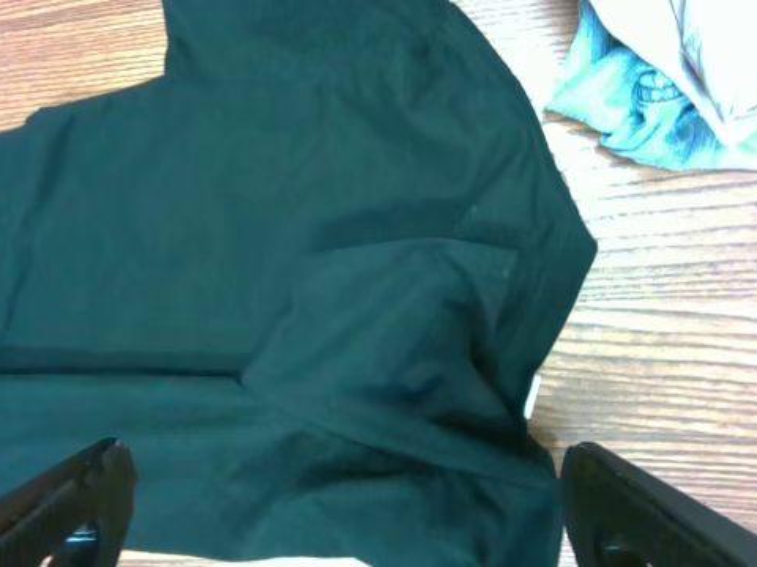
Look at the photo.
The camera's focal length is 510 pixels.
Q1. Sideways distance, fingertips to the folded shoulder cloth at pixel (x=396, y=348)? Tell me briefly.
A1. It's 1 inch to the right.

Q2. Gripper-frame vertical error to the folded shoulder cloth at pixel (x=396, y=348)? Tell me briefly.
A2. Go 3 inches down.

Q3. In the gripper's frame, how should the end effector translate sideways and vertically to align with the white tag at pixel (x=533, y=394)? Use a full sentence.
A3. It's 4 inches to the right and 5 inches down in the gripper's frame.

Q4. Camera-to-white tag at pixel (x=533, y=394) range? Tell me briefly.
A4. I'd estimate 12 inches.

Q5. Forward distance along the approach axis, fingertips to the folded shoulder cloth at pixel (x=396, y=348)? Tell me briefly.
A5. About 7 inches, forward only.

